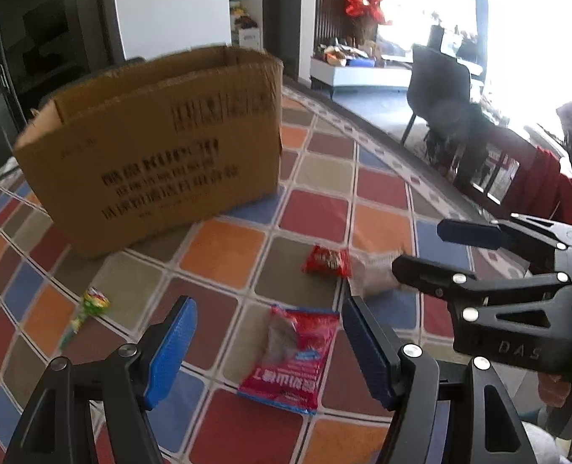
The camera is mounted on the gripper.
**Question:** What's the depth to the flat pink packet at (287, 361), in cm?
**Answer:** 16 centimeters

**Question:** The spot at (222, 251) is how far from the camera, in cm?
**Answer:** 24 centimeters

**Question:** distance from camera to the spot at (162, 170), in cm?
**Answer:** 19 centimeters

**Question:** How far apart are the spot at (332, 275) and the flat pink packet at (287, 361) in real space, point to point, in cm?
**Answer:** 9 centimeters

